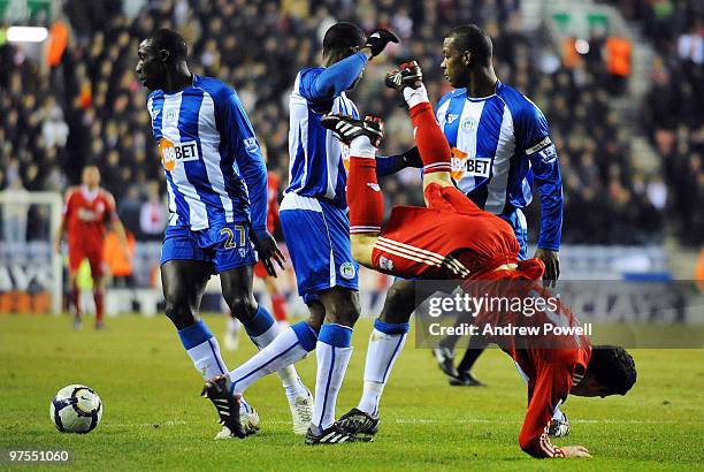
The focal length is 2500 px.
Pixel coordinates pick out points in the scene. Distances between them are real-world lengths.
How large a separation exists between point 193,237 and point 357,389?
6.54 m

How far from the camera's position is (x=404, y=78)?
13.6m

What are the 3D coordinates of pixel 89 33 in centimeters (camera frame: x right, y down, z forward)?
(-490, -376, 4659)

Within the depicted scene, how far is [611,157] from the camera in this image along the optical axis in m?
48.4

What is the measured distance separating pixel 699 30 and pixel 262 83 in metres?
10.5

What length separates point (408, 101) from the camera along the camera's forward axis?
44.8 ft

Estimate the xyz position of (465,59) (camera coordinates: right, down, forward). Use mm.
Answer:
(688, -1072, 15187)

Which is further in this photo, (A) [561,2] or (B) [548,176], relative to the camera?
(A) [561,2]

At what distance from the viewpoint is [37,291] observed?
4225 centimetres

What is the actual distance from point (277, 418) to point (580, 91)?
33.2 metres

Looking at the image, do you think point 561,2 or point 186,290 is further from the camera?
point 561,2

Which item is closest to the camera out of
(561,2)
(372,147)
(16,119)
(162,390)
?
(372,147)

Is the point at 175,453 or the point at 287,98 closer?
the point at 175,453

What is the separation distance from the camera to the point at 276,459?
1305cm

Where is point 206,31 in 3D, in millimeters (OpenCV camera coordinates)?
(-2792, -3918, 48000)

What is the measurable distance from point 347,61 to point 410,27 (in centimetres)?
3578

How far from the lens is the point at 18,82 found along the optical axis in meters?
44.8

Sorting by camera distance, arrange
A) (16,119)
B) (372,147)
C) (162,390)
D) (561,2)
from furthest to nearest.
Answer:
(561,2) > (16,119) > (162,390) > (372,147)

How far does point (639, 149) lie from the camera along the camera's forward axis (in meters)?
52.3

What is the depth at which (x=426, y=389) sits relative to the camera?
21.4m

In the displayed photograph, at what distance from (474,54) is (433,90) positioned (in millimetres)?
31081

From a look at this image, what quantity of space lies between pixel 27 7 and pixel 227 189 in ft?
108

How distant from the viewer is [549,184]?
1531 centimetres
